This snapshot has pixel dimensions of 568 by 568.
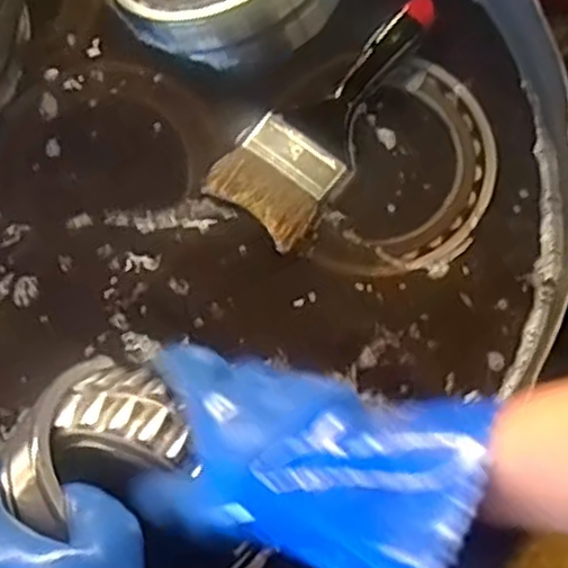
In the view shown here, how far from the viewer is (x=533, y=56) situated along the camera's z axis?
533 mm

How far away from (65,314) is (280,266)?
142 millimetres

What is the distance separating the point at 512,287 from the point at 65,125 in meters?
0.319

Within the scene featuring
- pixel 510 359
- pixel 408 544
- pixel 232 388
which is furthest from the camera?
pixel 510 359

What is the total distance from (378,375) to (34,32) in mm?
341

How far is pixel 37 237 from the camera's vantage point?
0.535m

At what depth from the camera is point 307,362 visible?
50.6cm

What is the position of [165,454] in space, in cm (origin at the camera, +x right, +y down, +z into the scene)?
(-6.4, 9.2, 43.5)

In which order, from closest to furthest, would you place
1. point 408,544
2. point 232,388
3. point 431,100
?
point 408,544 < point 232,388 < point 431,100

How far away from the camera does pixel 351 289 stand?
520 mm

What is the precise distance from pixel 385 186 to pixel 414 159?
29 millimetres

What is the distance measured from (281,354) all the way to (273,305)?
3.4cm

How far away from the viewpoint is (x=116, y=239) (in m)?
0.534

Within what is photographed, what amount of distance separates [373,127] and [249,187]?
0.317 ft

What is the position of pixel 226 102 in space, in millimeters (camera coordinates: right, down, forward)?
(-40, -126, 563)

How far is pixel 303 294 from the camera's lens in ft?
1.707

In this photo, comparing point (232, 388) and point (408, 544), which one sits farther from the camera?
point (232, 388)

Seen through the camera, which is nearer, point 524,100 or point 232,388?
point 232,388

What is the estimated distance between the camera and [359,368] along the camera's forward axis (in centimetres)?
50.4

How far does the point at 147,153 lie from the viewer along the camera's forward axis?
0.557 meters

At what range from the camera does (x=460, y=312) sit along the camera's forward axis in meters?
0.511

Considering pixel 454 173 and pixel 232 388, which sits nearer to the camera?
pixel 232 388

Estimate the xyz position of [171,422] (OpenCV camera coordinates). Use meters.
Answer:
(-0.063, 0.078, 0.454)
